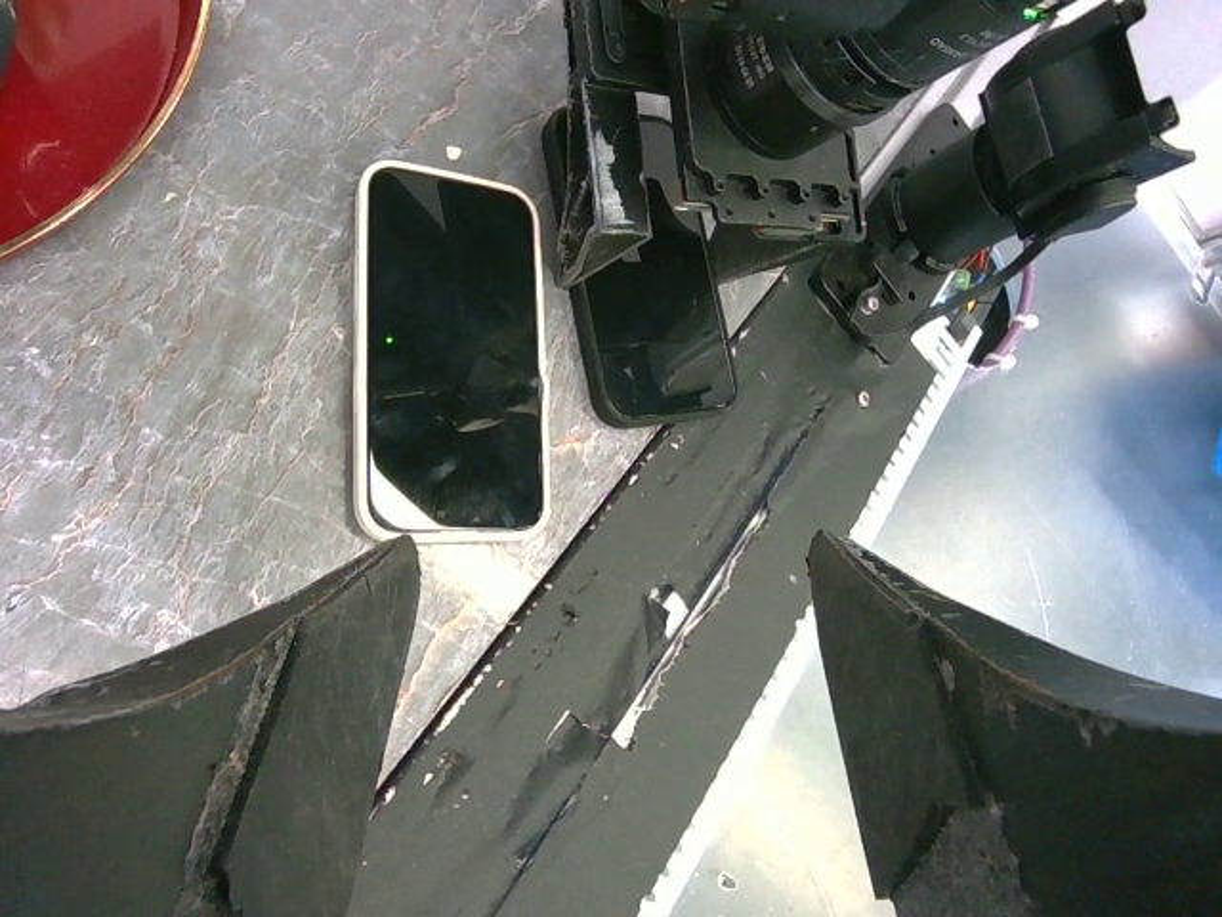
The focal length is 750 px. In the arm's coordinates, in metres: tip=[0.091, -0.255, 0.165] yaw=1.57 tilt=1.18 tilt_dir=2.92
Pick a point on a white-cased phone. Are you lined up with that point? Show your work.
White-cased phone: at (451, 344)
Where the gripper would land if lowered straight down: (427, 598)
Offset right in the picture: about 0.000 m
Offset up in the picture: about 0.097 m
Picture right, in the arm's axes = (cos(yaw), sin(yaw)) = (cos(1.57), sin(1.57)) = (0.001, 1.000)
Picture up, in the arm's axes = (-sin(yaw), cos(yaw)) = (-1.000, 0.001)
Move = offset right * picture right + offset up * picture up = 0.000 * (0.001, 1.000) + 0.097 * (-1.000, 0.001) = (-0.097, 0.000) m
New position = tip + move = (0.091, -0.255) + (-0.097, 0.000) = (-0.006, -0.255) m
Distance to move = sqrt((-0.097)^2 + 0.000^2) = 0.097 m
Lined up (within 0.02 m)? 0.097 >= 0.02, so no
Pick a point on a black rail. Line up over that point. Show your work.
Black rail: at (650, 631)
Where the gripper would land if lowered straight down: (427, 598)
Offset right in the picture: about 0.097 m
Offset up in the picture: about -0.011 m
Picture right, in the arm's axes = (cos(yaw), sin(yaw)) = (cos(1.57), sin(1.57)) = (0.001, 1.000)
Picture up, in the arm's axes = (-sin(yaw), cos(yaw)) = (-1.000, 0.001)
Move = offset right * picture right + offset up * picture up = 0.097 * (0.001, 1.000) + (-0.011) * (-1.000, 0.001) = (0.011, 0.097) m
New position = tip + move = (0.091, -0.255) + (0.011, 0.097) = (0.102, -0.158) m
Distance to move = sqrt(0.011^2 + 0.097^2) = 0.098 m
Lined up already (within 0.02 m)? 0.098 >= 0.02, so no
